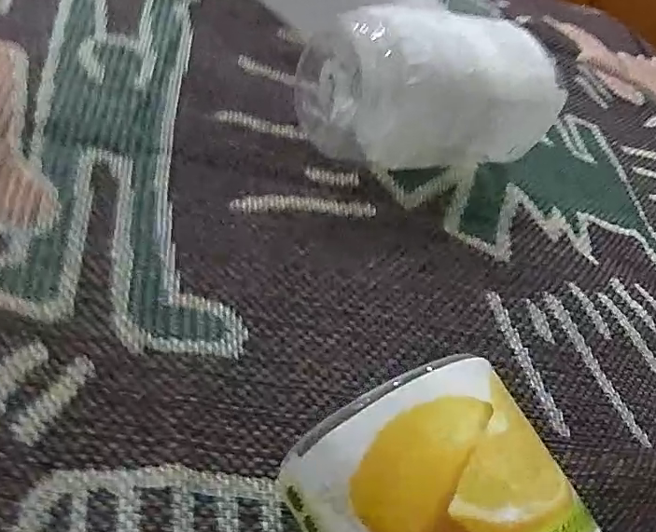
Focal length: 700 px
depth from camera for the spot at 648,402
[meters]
0.265 m

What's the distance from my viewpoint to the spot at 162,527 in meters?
0.164 m

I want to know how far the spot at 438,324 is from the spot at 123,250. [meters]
0.115 m

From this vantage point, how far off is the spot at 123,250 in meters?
0.222 m

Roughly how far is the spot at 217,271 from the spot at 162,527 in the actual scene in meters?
0.092 m

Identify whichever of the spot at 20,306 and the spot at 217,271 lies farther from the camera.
The spot at 217,271

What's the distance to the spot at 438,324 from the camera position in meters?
0.251 m

